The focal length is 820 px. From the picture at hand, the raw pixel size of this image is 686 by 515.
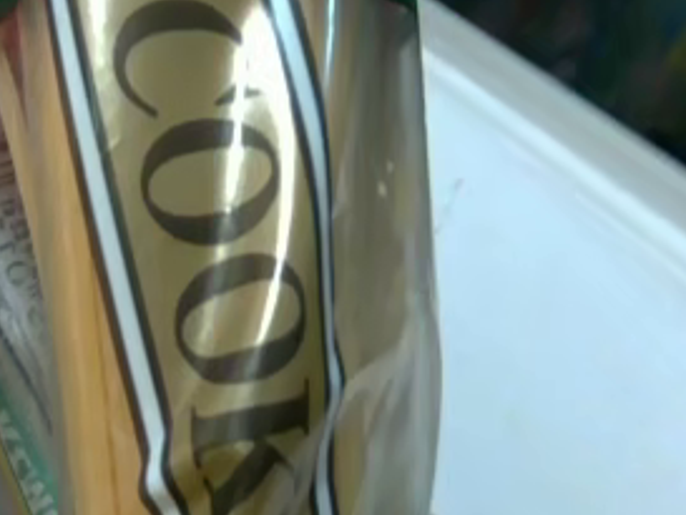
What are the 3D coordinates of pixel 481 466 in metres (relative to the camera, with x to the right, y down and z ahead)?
(0.065, 0.100, 0.393)

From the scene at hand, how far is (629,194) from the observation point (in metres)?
0.364

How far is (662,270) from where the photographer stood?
0.351m

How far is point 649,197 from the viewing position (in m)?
0.361

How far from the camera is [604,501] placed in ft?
1.181

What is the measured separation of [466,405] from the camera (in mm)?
397

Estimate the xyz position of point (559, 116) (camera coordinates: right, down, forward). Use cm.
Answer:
(9.5, -6.3, 38.4)

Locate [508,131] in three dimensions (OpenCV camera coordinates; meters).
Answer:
(0.075, -0.057, 0.391)

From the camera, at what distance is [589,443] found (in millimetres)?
365

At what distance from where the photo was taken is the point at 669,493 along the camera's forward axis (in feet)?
1.134

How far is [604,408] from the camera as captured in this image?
0.361m

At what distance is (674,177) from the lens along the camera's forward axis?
1.189ft
